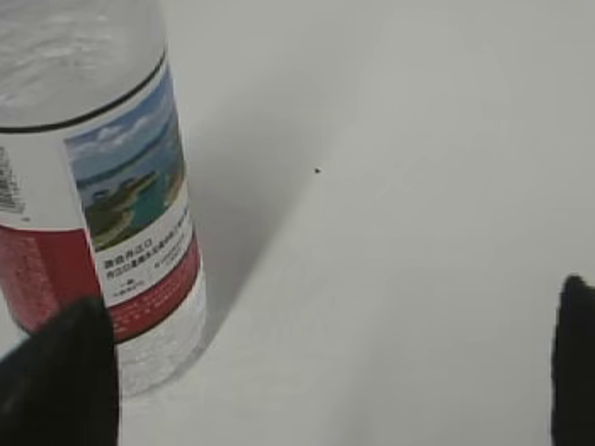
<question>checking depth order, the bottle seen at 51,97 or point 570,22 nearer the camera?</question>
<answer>bottle seen at 51,97</answer>
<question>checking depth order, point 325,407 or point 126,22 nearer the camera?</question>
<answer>point 126,22</answer>
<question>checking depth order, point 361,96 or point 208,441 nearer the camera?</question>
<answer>point 208,441</answer>
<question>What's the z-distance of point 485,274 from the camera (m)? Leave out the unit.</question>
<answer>0.342</answer>
